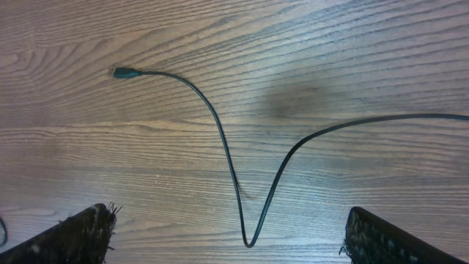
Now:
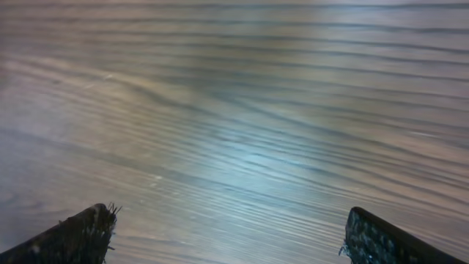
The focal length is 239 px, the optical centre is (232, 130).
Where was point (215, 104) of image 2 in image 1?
[175, 125]
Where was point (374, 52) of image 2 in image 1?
[228, 85]
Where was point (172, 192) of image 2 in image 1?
[166, 184]
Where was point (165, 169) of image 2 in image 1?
[160, 169]
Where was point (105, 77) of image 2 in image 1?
[128, 124]
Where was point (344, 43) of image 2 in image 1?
[216, 85]
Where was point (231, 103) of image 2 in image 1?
[181, 122]
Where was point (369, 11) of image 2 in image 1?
[219, 71]
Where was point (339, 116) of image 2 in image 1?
[227, 116]
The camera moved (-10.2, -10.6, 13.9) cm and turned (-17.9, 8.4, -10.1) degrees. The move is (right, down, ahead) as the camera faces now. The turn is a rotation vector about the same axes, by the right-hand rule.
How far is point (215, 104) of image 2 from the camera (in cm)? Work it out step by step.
Match in image 1: (175, 125)
Lens distortion: small
With the camera's turn undone = (175, 125) rotated by (17.9, -8.4, 10.1) degrees = (140, 30)
Disparity in x = 140 - 215 = -75 px
Pixels from centre = 140 - 232 = -92 px
Depth = (focal length * move right - pixels from centre * move ahead) / disparity = (239 * (-10.2) - (-92) * 13.9) / (-75) = (-2437.8 - (-1278.8)) / (-75) = -1159 / (-75) = 15.5 cm
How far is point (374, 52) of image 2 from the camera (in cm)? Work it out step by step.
Match in image 1: (228, 85)
Lens distortion: small
With the camera's turn undone = (228, 85) rotated by (17.9, -8.4, 10.1) degrees = (206, -4)
Disparity in x = 206 - 374 = -168 px
Pixels from centre = 206 - 232 = -26 px
Depth = (focal length * move right - pixels from centre * move ahead) / disparity = (239 * (-10.2) - (-26) * 13.9) / (-168) = (-2437.8 - (-361.4)) / (-168) = -2076.4 / (-168) = 12.4 cm
